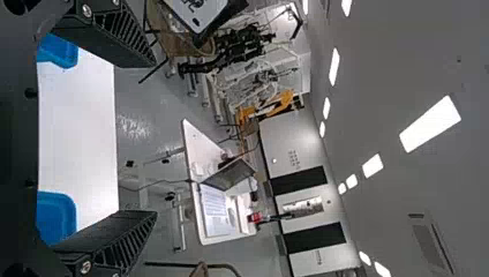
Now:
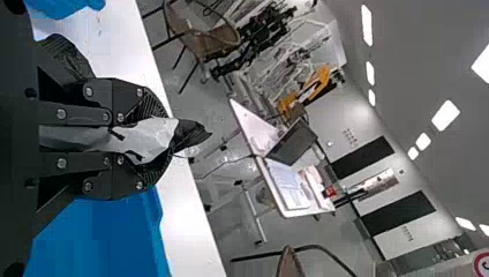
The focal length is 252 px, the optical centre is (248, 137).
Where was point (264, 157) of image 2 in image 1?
[200, 183]
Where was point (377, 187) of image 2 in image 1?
[305, 211]
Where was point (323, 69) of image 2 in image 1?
[286, 93]
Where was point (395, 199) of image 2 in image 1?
[317, 224]
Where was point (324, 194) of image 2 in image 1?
[249, 219]
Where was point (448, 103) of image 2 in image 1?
[376, 156]
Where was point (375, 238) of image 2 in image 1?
[290, 256]
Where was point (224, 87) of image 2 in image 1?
[187, 84]
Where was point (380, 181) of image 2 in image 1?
[308, 206]
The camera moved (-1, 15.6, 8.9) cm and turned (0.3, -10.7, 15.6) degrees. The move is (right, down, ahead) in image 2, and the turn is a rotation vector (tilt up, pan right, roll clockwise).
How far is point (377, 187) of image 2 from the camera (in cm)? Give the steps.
Same point in image 1: (305, 211)
Lens distortion: small
Without the rotation = (305, 211) rotated by (-0.3, 10.7, -15.6) degrees = (377, 192)
Disparity in y = 192 − 187 = 5 px, too small to triangulate
Depth ≈ 841.2 cm
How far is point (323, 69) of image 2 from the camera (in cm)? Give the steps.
Same point in image 1: (286, 93)
Lens distortion: small
Without the rotation = (286, 93) rotated by (-0.3, 10.7, -15.6) degrees = (322, 77)
Disparity in y = 77 − 69 = 8 px, too small to triangulate
Depth ≈ 594.4 cm
